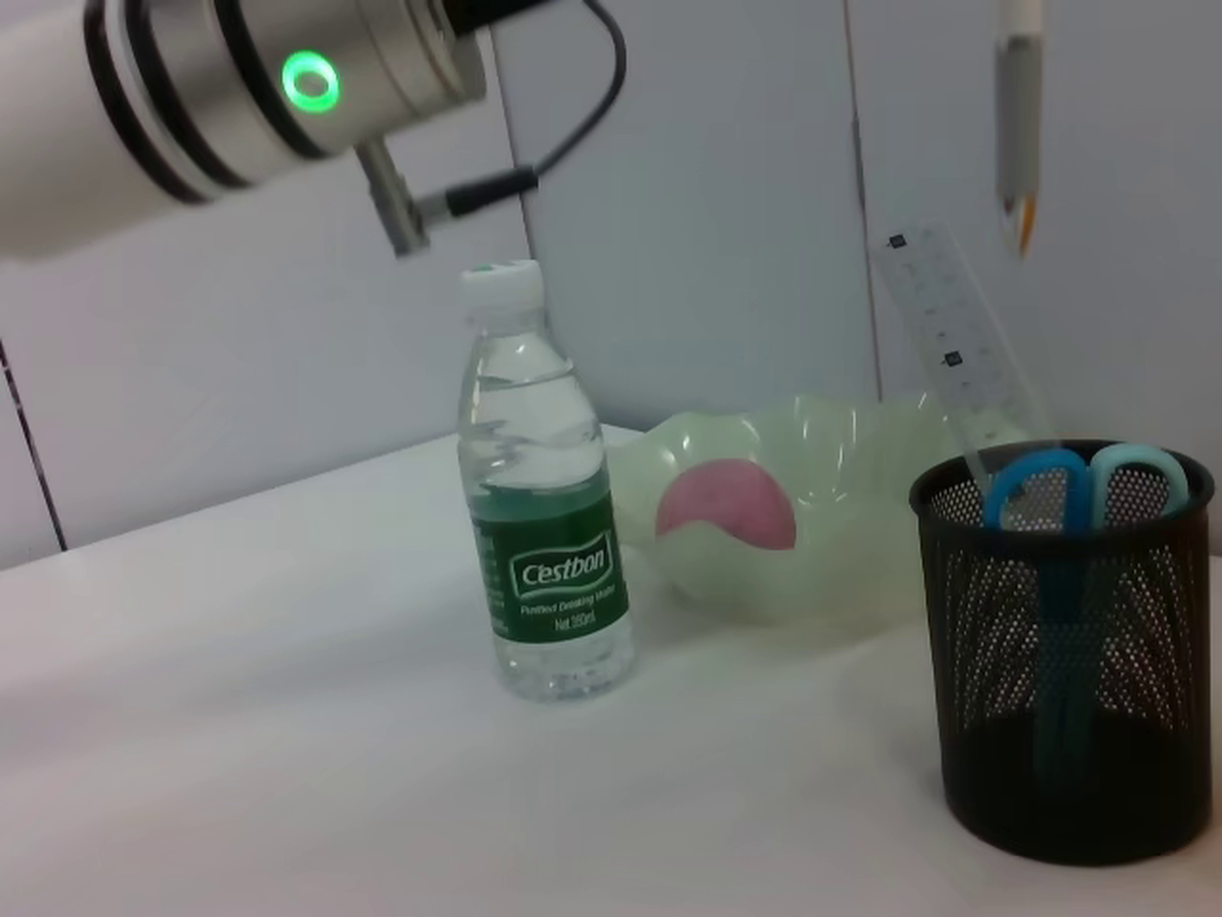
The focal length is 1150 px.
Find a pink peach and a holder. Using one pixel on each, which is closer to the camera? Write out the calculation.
Pink peach: at (726, 507), depth ≈ 53.6 cm
Holder: at (1070, 650), depth ≈ 31.7 cm
Comparison: 31.7 < 53.6
Closer to the camera: holder
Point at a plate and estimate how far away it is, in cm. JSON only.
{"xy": [841, 447], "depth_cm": 64.9}
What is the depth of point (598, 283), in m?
0.896
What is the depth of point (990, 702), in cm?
33.4
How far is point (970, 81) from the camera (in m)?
0.562
